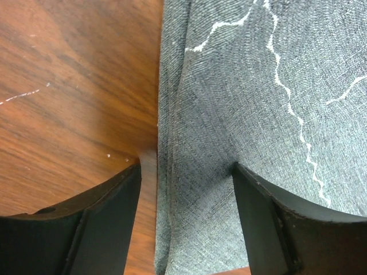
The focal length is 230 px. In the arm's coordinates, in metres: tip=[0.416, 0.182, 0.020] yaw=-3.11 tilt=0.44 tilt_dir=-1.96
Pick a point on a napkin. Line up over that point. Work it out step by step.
Napkin: at (240, 86)
Spot straight below the gripper: (186, 168)
Offset right in the image ≈ 0.028 m
Offset up in the image ≈ 0.056 m
Image right, in the arm's axes = (cos(yaw), sin(yaw)) = (cos(-3.11), sin(-3.11)) = (-1.000, -0.032)
Image up, in the arm's axes = (-sin(yaw), cos(yaw)) = (0.032, -1.000)
Move = offset right · image right + offset up · image up = 0.028 · (-1.000, -0.032) + 0.056 · (0.032, -1.000) = (-0.026, -0.057) m
New position = tip + move = (0.416, 0.182) + (-0.026, -0.057) = (0.390, 0.125) m
Distance to move = √((-0.026)² + (-0.057)²) = 0.063 m
Lined up before the move (within 0.02 m)? 0.063 ≥ 0.02, so no
